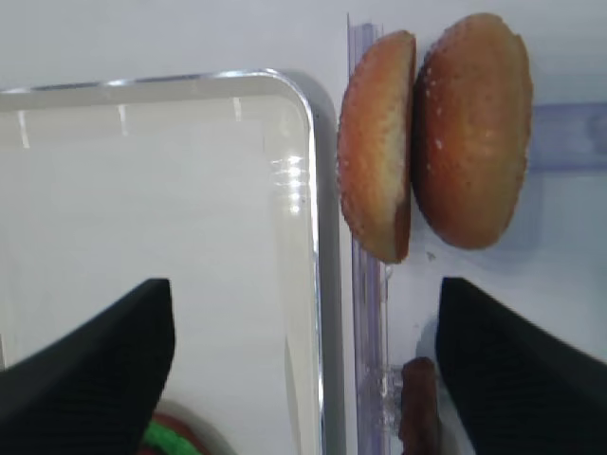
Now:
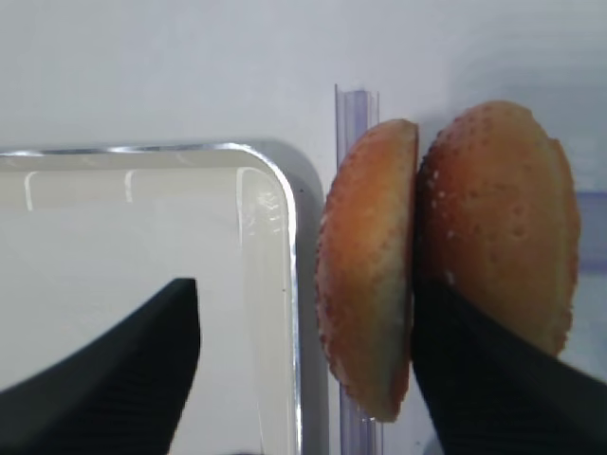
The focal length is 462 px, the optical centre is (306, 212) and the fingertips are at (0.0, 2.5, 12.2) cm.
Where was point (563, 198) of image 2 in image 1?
[521, 73]
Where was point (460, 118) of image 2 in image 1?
[448, 28]
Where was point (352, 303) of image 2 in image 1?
[365, 154]
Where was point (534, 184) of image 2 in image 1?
[500, 63]
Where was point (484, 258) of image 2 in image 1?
[463, 121]
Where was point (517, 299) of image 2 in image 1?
[487, 149]
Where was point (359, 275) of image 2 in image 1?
[372, 131]
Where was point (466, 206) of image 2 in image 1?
[450, 86]
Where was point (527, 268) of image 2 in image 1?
[494, 125]
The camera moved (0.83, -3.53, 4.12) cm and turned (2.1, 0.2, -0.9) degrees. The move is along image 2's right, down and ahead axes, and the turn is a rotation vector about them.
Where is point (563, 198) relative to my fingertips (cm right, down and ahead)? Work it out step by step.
In image 1: (521, 73)
Lens distortion: small
Corrected for the turn = (521, 73) rotated by (-2.1, -0.2, 0.9) degrees = (519, 95)
Disparity in y = 95 - 198 = -103 px
Pixels from centre = 95 - 212 = -117 px
Depth = (focal length * move down - pixels from centre * move ahead) / disparity = (462 * (-3.53) - (-117) * 4.12) / (-103) = (-1630.86 - (-482.04)) / (-103) = -1148.82 / (-103) = 11.2 cm
Right of the camera = (x - centre x) * depth / focal length = (563 - 306) * 11.2 / 462 = 6.2 cm
Down from the camera = (y - centre y) * depth / focal length = (198 - 212) * 11.2 / 462 = -0.3 cm
From the fingertips = (right, down, depth) - fingertips = (6.2, -0.3, 11.2) - (0.0, 2.5, 12.2) = (6.2, -2.8, -1.0) cm
Between the fingers? no
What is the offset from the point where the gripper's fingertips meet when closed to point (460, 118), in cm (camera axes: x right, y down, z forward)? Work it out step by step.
In image 1: (448, 28)
Lens distortion: small
Corrected for the turn = (448, 28) rotated by (-2.1, -0.2, 0.9) degrees = (447, 50)
Disparity in y = 50 - 118 = -68 px
Pixels from centre = 50 - 212 = -162 px
Depth = (focal length * move down - pixels from centre * move ahead) / disparity = (462 * (-3.53) - (-162) * 4.12) / (-68) = (-1630.86 - (-667.44)) / (-68) = -963.42 / (-68) = 14.2 cm
Right of the camera = (x - centre x) * depth / focal length = (460 - 306) * 14.2 / 462 = 4.7 cm
Down from the camera = (y - centre y) * depth / focal length = (118 - 212) * 14.2 / 462 = -2.9 cm
From the fingertips = (right, down, depth) - fingertips = (4.7, -2.9, 14.2) - (0.0, 2.5, 12.2) = (4.7, -5.4, 2.0) cm
Between the fingers? no
